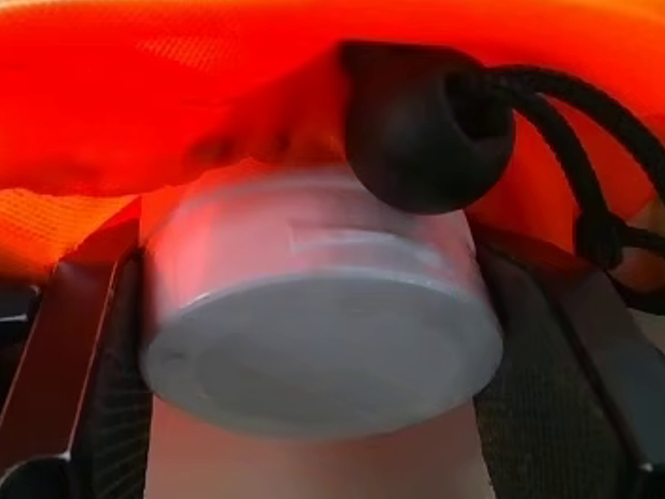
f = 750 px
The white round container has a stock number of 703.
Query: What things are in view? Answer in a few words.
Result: White round container, orange fabric, black ball with cord, gripper jaws
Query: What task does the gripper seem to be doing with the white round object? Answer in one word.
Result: Grasping
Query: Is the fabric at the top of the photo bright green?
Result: No, the fabric is bright orange-red.
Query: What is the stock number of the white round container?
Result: The stock number of the white round container is 703.
Query: how wide would u say the object at <306, 307> is
Answer in meters.
Result: 0.034 m
